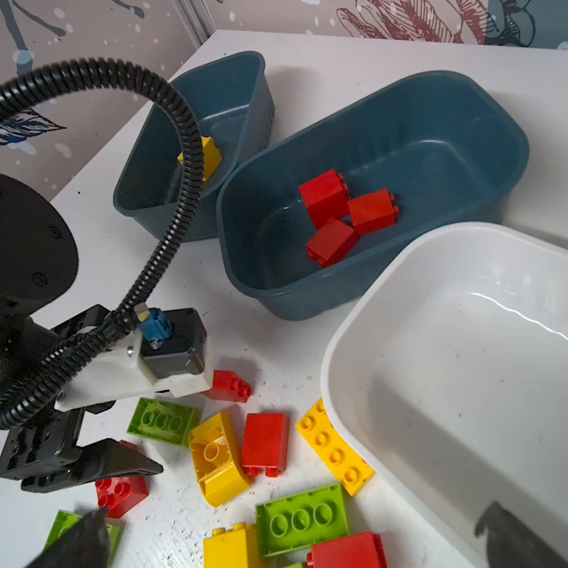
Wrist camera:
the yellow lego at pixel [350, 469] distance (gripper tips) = 17.6 cm
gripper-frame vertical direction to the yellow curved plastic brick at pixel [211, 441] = Down
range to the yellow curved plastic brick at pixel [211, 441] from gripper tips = 22.4 cm
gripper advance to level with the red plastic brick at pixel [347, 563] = 7.2 cm
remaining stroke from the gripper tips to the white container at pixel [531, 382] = 14.4 cm
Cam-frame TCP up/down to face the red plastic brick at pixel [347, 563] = Down
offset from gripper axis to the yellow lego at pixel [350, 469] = 3.8 cm to the right, 11.9 cm down
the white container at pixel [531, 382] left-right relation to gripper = Right
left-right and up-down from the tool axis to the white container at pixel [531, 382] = 15.8 cm to the right, 6.7 cm down
